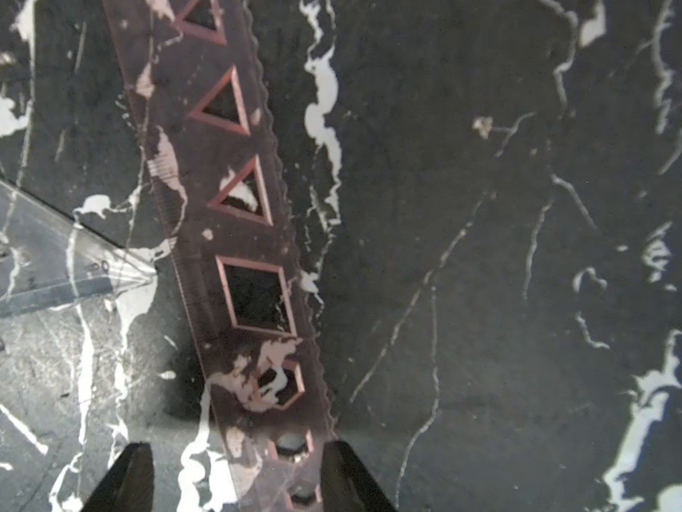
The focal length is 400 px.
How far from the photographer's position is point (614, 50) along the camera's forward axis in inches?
4.34

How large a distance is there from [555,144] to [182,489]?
13.4cm

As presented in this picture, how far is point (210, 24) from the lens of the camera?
0.085 metres

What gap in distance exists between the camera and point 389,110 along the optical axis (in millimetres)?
100

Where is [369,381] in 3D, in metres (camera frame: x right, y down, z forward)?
(0.006, 0.033, 0.118)

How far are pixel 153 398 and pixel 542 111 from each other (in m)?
0.122

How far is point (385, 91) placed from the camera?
99 mm

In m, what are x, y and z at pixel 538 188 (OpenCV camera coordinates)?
(0.047, -0.016, 0.115)

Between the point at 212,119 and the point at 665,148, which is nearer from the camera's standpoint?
the point at 212,119

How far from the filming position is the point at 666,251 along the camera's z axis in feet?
0.418

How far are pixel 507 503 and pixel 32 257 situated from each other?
15.3cm

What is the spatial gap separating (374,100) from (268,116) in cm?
2.6

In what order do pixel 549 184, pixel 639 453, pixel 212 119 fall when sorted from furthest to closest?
pixel 639 453, pixel 549 184, pixel 212 119

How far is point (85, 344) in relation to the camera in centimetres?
9.5

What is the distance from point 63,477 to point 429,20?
0.497ft

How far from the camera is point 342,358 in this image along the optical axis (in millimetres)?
114

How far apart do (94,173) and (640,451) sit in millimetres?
170

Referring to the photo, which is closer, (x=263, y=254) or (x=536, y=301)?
(x=263, y=254)

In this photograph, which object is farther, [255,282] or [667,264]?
[667,264]

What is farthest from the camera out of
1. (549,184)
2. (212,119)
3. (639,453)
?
(639,453)

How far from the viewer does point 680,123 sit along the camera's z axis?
11.9 centimetres

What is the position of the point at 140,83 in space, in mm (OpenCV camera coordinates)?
(-47, -38, 84)

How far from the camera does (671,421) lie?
0.142 meters
